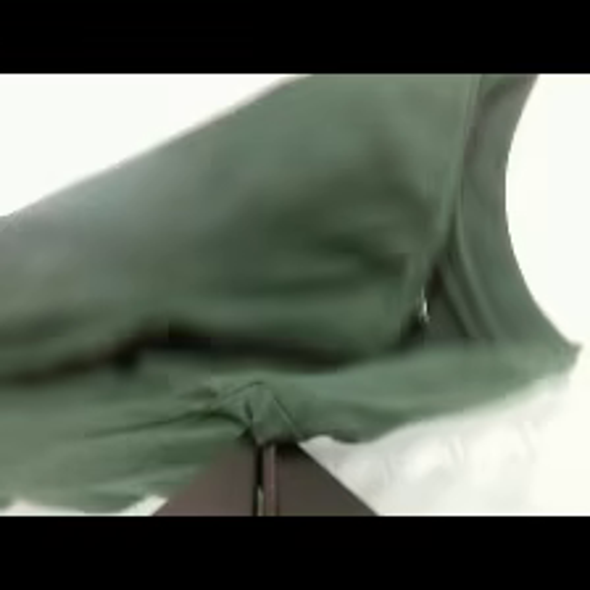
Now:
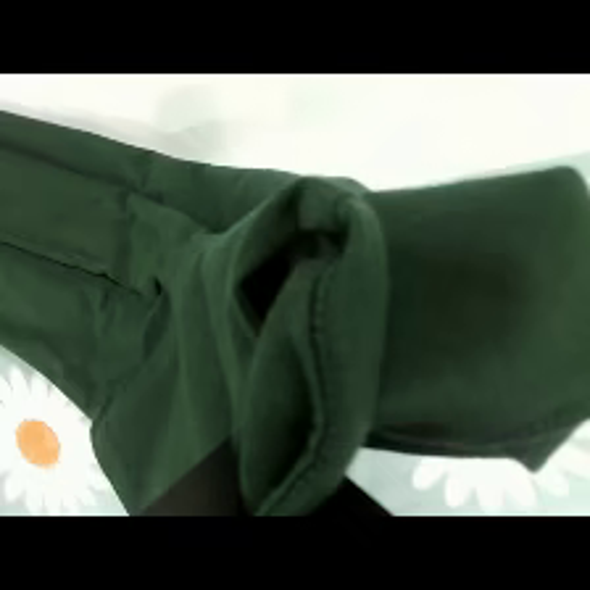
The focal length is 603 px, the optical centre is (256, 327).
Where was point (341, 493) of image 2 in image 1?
on the gripper
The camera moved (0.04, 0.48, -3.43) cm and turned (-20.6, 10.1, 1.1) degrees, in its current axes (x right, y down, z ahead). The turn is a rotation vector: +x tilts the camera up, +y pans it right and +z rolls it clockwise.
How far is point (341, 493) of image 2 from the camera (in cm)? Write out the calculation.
Same point in image 1: it moves with the camera, so can't triangulate
Depth by eye ~ 14.1 cm
